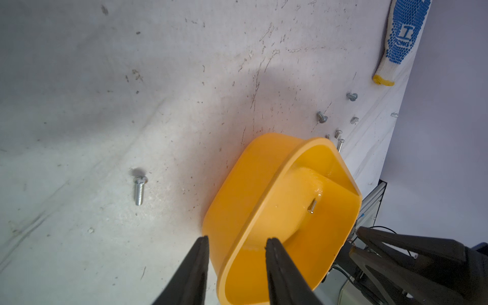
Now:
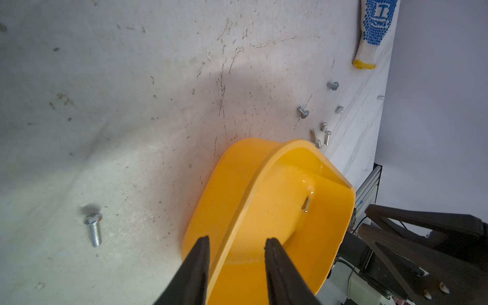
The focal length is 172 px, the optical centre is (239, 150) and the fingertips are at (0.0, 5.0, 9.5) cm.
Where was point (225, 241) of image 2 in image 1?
[247, 224]
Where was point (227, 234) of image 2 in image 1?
[249, 217]
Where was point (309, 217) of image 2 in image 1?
[313, 218]
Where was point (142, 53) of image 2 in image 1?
[200, 44]
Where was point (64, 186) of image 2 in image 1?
[123, 148]
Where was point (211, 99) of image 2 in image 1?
[246, 93]
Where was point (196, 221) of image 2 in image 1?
[220, 199]
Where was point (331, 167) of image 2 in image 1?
[346, 171]
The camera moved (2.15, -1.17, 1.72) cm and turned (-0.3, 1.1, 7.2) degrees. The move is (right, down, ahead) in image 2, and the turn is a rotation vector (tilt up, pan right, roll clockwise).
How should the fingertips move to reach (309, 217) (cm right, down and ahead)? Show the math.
Match in image 1: (313, 218)
Lens distortion: small
Without the rotation = (313, 218) rotated by (0.3, -1.1, -7.2) degrees = (317, 207)
Parallax in y = 207 − 217 = -10 px
Pixels from centre = 207 − 150 = 57 px
Depth = (focal length × move down − pixels from centre × move ahead) / parallax = (172 × (-1.17) − 57 × 1.72) / (-10) = (-201.24 − 98.04) / (-10) = -299.28 / (-10) = 29.9 cm
Right of the camera ≈ 12.1 cm
Down from the camera ≈ 11.0 cm
From the fingertips = (right, down, depth) − fingertips = (12.1, 11.0, 29.9) − (0.0, 5.0, 9.5) = (12.1, 6.0, 20.4) cm
Between the fingers? no
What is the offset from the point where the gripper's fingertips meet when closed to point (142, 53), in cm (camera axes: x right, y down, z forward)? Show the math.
Match in image 1: (200, 44)
Lens distortion: small
Without the rotation = (200, 44) rotated by (0.3, -1.1, -7.2) degrees = (183, 48)
Parallax in x = 183 − 142 = 41 px
Pixels from centre = 183 − 239 = -56 px
Depth = (focal length × move right − pixels from centre × move ahead) / parallax = (172 × 2.15 − (-56) × 1.72) / 41 = (369.8 − (-96.32)) / 41 = 466.12 / 41 = 11.4 cm
Right of the camera ≈ -6.5 cm
Down from the camera ≈ -6.0 cm
From the fingertips = (right, down, depth) − fingertips = (-6.5, -6.0, 11.4) − (0.0, 5.0, 9.5) = (-6.5, -11.0, 1.9) cm
Between the fingers? no
